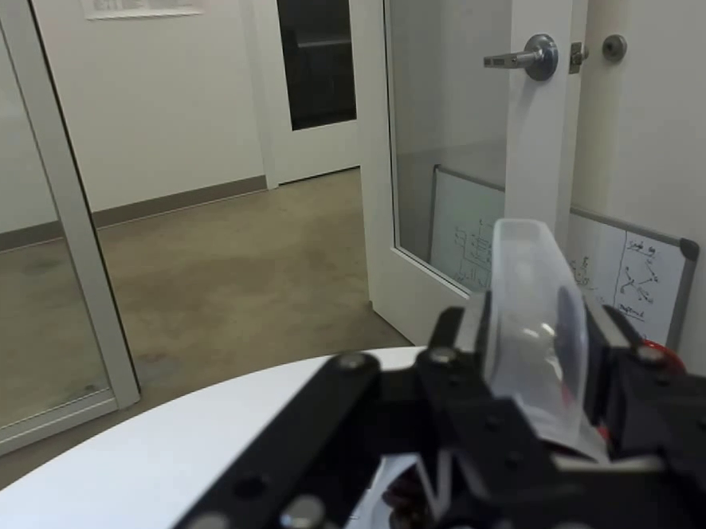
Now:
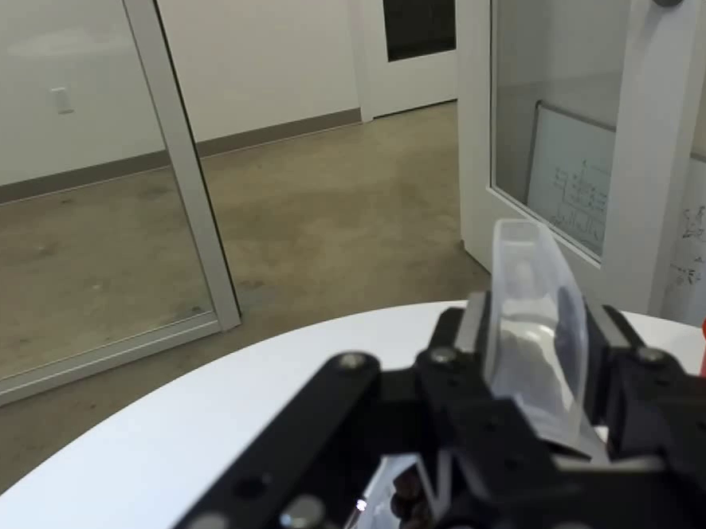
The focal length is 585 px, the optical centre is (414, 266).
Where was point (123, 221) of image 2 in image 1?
[7, 297]
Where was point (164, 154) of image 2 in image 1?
[56, 226]
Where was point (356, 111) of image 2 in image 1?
[261, 179]
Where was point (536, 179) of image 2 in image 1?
[438, 239]
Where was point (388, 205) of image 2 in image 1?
[296, 269]
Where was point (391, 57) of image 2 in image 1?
[295, 127]
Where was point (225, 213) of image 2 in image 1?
[123, 285]
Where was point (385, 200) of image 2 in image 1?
[292, 265]
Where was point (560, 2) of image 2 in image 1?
[448, 77]
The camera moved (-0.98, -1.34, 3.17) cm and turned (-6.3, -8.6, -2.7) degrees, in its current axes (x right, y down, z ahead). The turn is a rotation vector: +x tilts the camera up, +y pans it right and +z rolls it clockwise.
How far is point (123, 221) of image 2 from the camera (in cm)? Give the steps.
Match in image 1: (7, 297)
Lens distortion: small
Without the rotation = (7, 297) rotated by (6.3, 8.6, 2.7) degrees = (126, 217)
Parallax in y = 217 - 221 = -4 px, too small to triangulate
Estimated depth ≈ 140.6 cm
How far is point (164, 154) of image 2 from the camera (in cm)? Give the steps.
Match in image 1: (56, 226)
Lens distortion: small
Without the rotation = (56, 226) rotated by (6.3, 8.6, 2.7) degrees = (167, 152)
Parallax in x = 167 - 164 = 3 px, too small to triangulate
Estimated depth ≈ 137.0 cm
